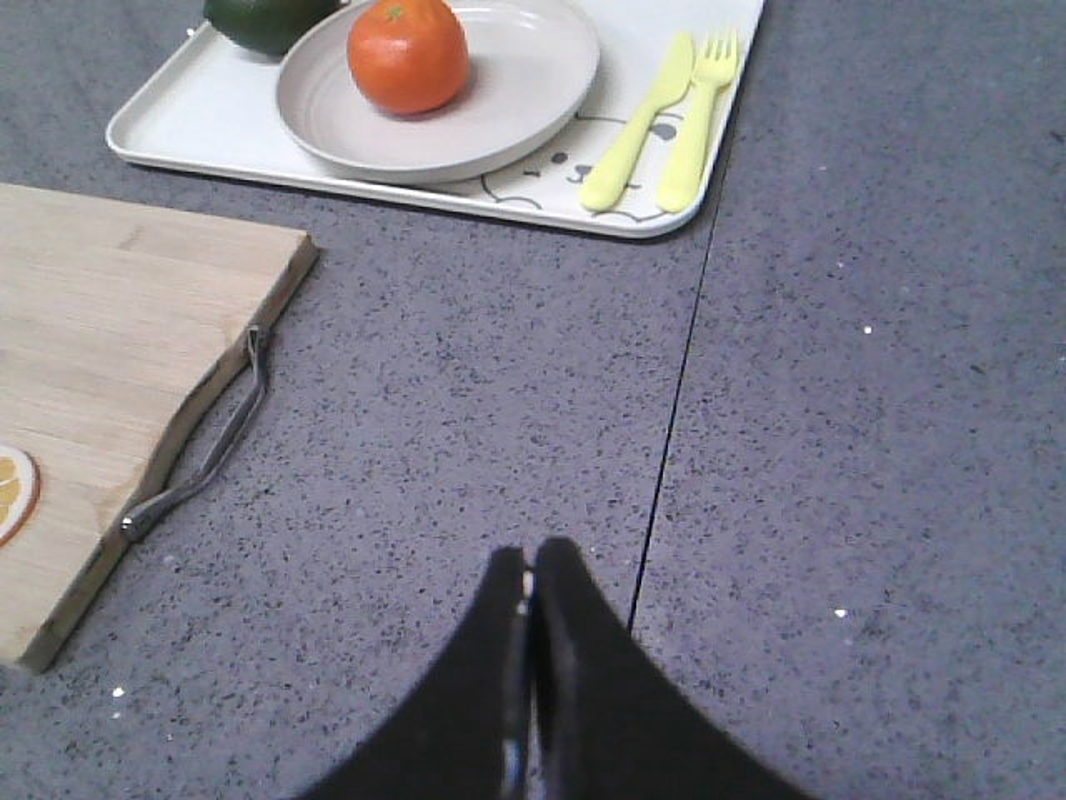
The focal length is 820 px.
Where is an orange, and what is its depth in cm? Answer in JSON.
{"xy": [408, 59], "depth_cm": 47.0}
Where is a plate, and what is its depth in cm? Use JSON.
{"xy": [535, 49], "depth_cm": 54.9}
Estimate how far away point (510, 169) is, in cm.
47.6
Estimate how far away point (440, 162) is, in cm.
48.4
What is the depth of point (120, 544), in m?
0.344
